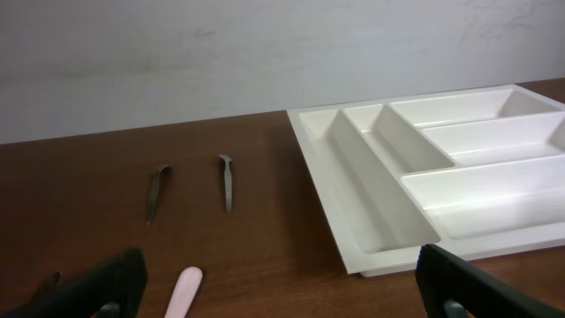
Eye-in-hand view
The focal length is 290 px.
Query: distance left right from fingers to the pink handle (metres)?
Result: Left 0.090 m.
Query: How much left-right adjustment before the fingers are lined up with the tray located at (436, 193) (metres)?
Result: Right 0.182 m.
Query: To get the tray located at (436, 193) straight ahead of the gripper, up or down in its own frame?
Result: Down.
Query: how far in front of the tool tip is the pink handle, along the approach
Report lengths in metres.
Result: Approximately 0.130 m.
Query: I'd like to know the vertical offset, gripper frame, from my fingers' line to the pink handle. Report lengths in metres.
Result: Down 0.152 m.
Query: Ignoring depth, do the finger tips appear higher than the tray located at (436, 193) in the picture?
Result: No.
